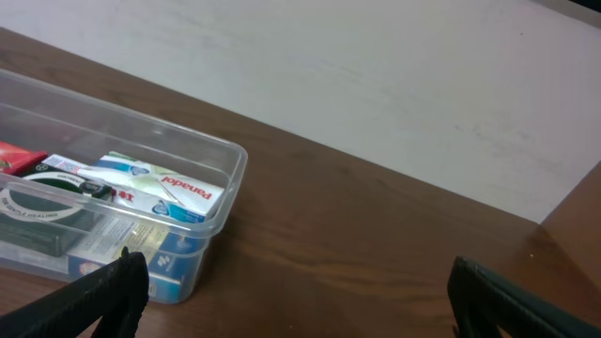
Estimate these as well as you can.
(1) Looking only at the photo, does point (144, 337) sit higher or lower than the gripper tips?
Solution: Point (144, 337) is lower in the photo.
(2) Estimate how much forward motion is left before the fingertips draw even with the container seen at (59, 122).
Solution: Along the tool axis, the container seen at (59, 122) sits beyond the tool tip by 0.222 meters.
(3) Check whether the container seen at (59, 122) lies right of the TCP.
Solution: no
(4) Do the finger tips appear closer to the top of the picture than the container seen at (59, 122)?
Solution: No.
